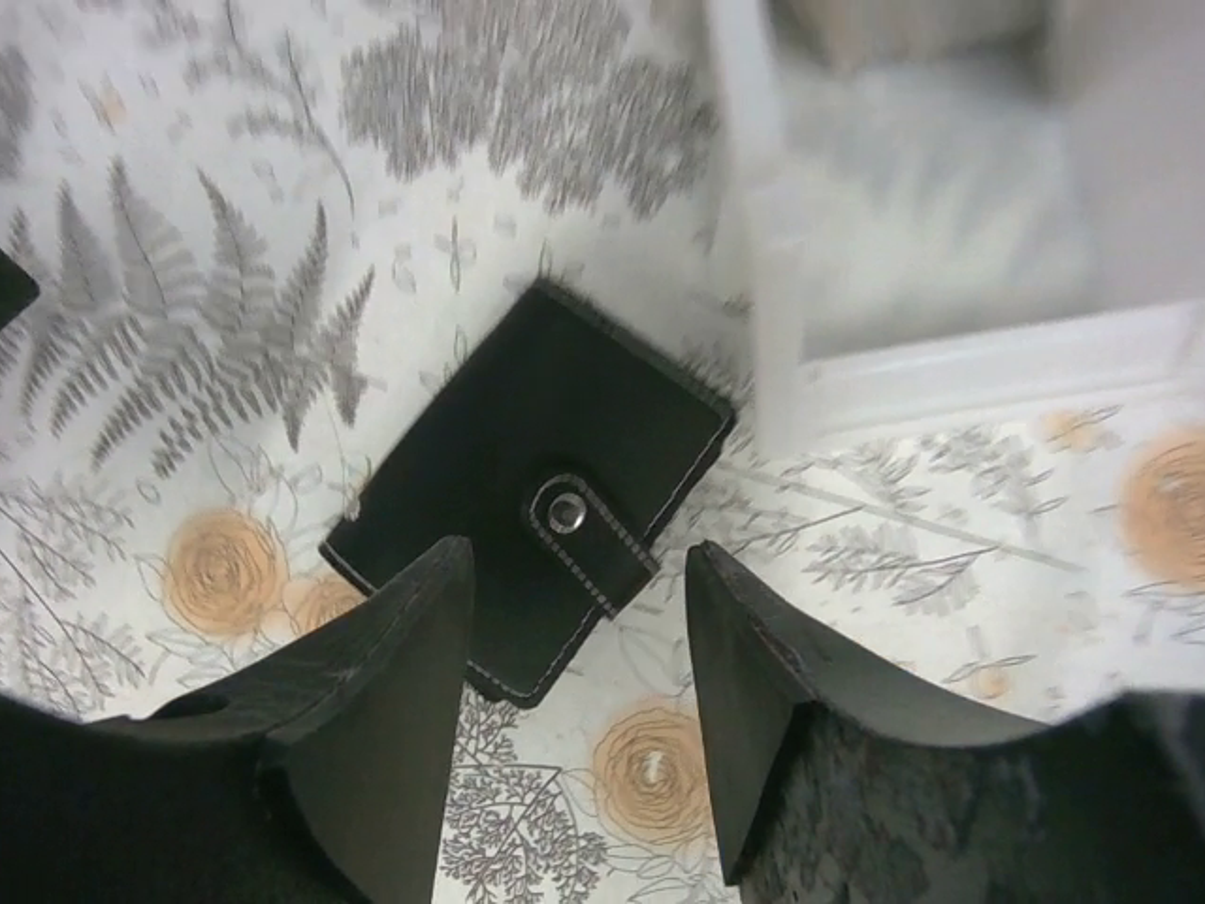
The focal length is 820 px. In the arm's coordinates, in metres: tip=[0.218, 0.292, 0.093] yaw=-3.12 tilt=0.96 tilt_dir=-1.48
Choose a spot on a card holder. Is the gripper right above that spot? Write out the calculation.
Card holder: pixel (554, 452)
Where the gripper would land: (606, 550)
Error right in the image ≈ -0.015 m
Error up in the image ≈ 0.027 m
Image right, in the arm's axes = (cos(yaw), sin(yaw)) = (cos(-3.12), sin(-3.12)) = (-1.000, -0.022)
Image up, in the arm's axes = (-sin(yaw), cos(yaw)) = (0.022, -1.000)
Move = error right × image right + error up × image up = -0.015 × (-1.000, -0.022) + 0.027 × (0.022, -1.000) = (0.016, -0.027) m
New position = tip + move = (0.218, 0.292) + (0.016, -0.027) = (0.234, 0.265) m
Length of the move = √(0.016² + (-0.027)²) = 0.031 m
Lined up (within 0.02 m)? 0.031 ≥ 0.02, so no
